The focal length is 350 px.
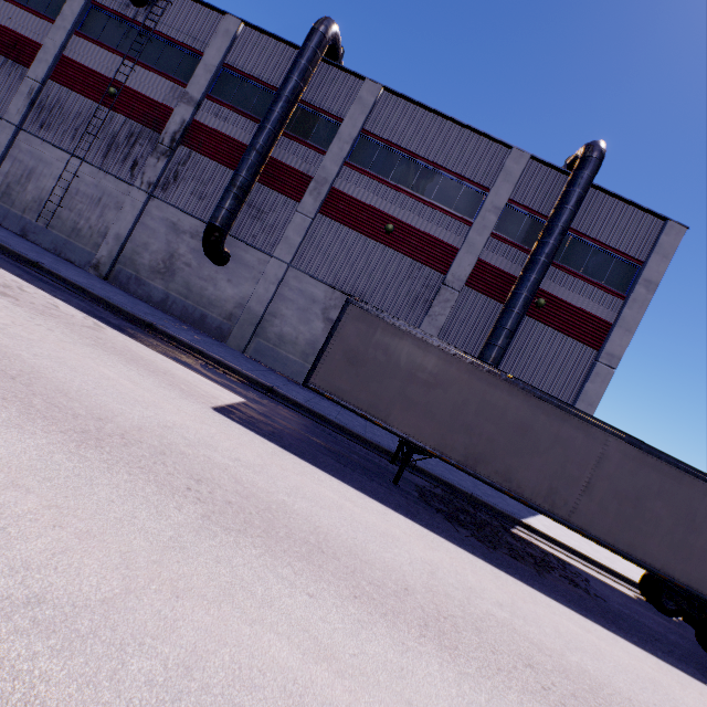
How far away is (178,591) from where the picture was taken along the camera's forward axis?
304 centimetres

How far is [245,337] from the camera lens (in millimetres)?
17250

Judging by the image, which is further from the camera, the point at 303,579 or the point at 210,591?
the point at 303,579

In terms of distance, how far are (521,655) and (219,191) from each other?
20065 mm

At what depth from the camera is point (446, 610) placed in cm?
487

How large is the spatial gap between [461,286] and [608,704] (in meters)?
14.6

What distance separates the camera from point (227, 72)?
18.2 metres

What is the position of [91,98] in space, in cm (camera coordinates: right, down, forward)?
(-1363, -1322, 1836)

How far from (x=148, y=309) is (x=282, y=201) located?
26.8 feet

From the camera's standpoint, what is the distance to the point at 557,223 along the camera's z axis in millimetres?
15180

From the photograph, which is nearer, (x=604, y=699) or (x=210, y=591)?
(x=210, y=591)

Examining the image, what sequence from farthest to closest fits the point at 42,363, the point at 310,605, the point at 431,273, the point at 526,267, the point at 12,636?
the point at 431,273 > the point at 526,267 > the point at 42,363 > the point at 310,605 > the point at 12,636

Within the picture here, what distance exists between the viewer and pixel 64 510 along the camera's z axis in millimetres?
3260

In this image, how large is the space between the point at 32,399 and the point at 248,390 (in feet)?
22.5

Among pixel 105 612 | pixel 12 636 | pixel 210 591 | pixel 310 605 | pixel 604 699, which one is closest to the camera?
pixel 12 636

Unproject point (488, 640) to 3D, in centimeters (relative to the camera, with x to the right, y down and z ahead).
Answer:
(179, 380, 468)

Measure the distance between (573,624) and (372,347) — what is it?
7027 millimetres

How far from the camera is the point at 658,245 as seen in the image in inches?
652

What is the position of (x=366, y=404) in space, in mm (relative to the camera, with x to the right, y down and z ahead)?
(345, 1394, 9594)

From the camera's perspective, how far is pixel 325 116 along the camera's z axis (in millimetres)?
17750

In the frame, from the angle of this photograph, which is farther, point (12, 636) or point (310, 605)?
point (310, 605)

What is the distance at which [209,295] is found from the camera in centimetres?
1762

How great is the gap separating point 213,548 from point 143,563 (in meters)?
0.76
